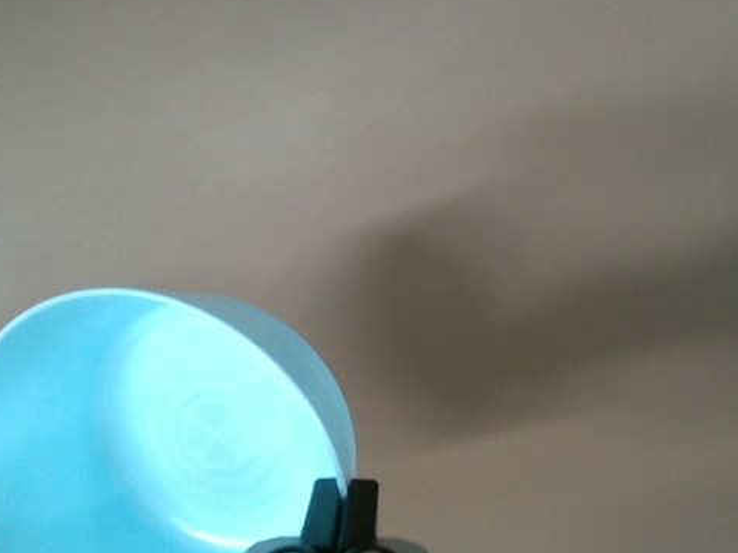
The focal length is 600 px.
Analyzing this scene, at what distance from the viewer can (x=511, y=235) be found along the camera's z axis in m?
0.28

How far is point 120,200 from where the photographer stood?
326mm

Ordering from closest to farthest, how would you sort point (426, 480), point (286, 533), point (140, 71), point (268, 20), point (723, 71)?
point (286, 533) < point (723, 71) < point (268, 20) < point (140, 71) < point (426, 480)

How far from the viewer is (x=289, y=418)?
198 millimetres

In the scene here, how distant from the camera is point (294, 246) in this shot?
308 millimetres

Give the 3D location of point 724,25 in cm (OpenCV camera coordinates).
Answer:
(14.2, -10.1, 23.5)

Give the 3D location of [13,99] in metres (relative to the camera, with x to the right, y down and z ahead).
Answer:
(-0.190, -0.095, 0.326)

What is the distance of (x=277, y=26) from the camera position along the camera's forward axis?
0.28 m

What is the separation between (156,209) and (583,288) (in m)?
0.22

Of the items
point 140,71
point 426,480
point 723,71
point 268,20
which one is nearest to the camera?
point 723,71

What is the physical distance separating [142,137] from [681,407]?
303 mm

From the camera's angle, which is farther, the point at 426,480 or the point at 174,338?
the point at 426,480

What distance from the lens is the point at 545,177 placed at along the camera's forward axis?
0.881ft

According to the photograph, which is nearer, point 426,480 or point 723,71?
point 723,71

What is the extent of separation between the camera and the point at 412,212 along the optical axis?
28.8 centimetres

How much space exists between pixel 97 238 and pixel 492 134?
0.22 metres

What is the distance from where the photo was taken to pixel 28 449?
0.18 meters

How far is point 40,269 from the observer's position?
35.2 centimetres

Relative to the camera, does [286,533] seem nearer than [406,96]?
Yes

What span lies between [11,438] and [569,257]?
23.1 cm

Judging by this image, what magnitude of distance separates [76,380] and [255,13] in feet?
0.60

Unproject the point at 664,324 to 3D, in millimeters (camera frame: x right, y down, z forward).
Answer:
(138, 23, 272)

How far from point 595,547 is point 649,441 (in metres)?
0.07
